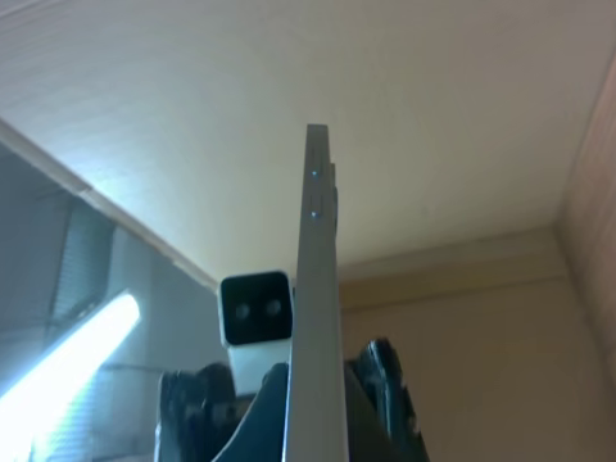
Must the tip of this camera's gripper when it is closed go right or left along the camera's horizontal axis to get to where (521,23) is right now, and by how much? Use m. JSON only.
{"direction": "right", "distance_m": 0.231}

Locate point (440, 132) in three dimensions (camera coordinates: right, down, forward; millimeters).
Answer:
(190, -140, 590)

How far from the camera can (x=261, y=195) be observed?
0.700 m

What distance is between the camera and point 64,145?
56.3 centimetres

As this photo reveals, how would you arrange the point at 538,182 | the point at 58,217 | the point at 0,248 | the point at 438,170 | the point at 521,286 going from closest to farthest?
the point at 438,170, the point at 538,182, the point at 521,286, the point at 0,248, the point at 58,217

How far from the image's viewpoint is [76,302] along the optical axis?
1.926 metres

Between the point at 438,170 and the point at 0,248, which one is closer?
the point at 438,170

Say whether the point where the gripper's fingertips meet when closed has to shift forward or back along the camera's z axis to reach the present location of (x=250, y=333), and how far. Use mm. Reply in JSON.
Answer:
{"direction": "forward", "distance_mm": 141}

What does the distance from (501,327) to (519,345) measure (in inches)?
1.81

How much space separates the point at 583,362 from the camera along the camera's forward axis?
75.2 cm

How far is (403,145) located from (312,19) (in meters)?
0.246

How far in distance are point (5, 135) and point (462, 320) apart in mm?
846

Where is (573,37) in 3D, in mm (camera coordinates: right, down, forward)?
(301, -220, 463)

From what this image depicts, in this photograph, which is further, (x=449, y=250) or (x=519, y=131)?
(x=449, y=250)

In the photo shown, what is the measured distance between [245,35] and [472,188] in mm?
473

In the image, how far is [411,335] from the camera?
2.928ft

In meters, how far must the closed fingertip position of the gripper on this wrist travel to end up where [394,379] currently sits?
0.068

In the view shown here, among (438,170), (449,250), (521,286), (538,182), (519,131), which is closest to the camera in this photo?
(519,131)

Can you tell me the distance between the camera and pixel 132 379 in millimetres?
2060

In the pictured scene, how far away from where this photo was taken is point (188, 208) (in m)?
0.717

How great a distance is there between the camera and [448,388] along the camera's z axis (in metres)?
0.820

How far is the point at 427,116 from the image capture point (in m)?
0.560

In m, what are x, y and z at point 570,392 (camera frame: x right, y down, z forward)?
(0.476, 0.292, 0.740)

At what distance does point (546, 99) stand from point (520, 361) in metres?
0.502

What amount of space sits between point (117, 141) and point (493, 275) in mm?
756

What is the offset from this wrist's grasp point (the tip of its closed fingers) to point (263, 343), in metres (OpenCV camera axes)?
(-0.026, 0.029, 0.142)

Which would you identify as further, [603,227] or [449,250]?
[449,250]
